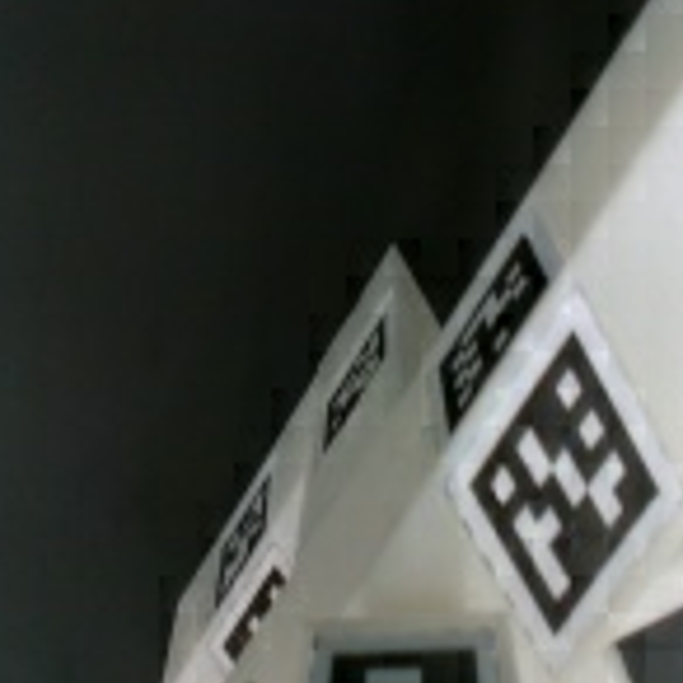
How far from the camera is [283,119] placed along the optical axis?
0.654 ft

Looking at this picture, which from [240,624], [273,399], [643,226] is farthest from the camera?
[273,399]

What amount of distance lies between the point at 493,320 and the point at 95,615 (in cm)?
15.8

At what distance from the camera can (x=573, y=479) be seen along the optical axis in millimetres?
107

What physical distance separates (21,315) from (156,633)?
6.6cm

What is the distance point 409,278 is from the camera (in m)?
0.20

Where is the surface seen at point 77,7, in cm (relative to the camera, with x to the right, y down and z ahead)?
(-6.9, -4.9, 19.7)

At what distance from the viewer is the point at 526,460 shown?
0.350 feet

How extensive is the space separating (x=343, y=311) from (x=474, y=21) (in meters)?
0.06

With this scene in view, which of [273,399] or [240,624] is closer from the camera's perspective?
[240,624]

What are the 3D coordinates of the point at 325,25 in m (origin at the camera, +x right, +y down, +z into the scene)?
(-0.004, -0.047, 0.195)

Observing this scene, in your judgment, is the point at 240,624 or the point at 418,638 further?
the point at 240,624

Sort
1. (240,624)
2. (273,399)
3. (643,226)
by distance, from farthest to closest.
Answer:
(273,399) > (240,624) > (643,226)

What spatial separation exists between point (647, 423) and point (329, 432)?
83 millimetres

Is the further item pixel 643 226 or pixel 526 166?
pixel 526 166

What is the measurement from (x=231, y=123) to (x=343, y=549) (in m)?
0.10

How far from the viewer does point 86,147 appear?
0.20 m

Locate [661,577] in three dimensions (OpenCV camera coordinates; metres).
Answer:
(0.049, 0.020, 0.111)

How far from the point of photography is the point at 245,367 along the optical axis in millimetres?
211

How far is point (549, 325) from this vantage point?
0.336ft

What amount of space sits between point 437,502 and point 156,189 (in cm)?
12.0

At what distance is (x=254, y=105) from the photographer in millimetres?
199

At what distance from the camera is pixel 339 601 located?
11.4 centimetres
